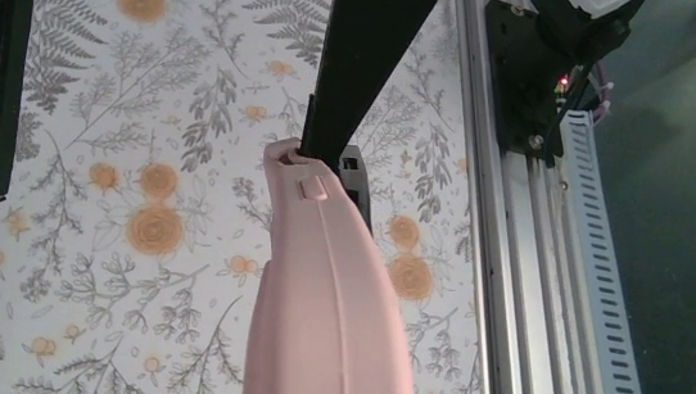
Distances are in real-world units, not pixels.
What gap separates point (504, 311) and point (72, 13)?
0.44m

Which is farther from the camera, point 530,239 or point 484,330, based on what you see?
point 530,239

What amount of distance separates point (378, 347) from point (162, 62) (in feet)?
1.46

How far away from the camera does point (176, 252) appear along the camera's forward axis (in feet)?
1.29

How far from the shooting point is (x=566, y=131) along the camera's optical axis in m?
0.60

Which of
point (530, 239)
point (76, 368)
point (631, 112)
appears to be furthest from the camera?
point (631, 112)

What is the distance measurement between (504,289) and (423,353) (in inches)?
3.95

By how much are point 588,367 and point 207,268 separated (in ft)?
1.07

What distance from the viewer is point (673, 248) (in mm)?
579

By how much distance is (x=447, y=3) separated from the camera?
632 millimetres

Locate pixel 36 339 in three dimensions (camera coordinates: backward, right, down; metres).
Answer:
(-0.333, -0.196, 0.090)

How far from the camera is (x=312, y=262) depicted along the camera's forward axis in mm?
75

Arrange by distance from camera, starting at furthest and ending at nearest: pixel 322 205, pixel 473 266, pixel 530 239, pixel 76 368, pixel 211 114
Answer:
pixel 530 239 > pixel 473 266 > pixel 211 114 > pixel 76 368 > pixel 322 205

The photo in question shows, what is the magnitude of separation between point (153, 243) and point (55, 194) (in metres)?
0.08

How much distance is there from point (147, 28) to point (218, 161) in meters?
0.14

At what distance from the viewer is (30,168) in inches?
14.93

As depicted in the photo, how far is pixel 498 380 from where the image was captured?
1.461 ft

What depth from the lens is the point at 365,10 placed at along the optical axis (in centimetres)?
10.7

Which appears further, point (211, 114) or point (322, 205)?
point (211, 114)

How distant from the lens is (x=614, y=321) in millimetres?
506

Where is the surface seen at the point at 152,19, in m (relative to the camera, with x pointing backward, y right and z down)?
(-0.476, -0.170, -0.153)

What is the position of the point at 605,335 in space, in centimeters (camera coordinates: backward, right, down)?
(-49.6, 22.5, 12.2)

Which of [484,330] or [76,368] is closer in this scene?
[76,368]
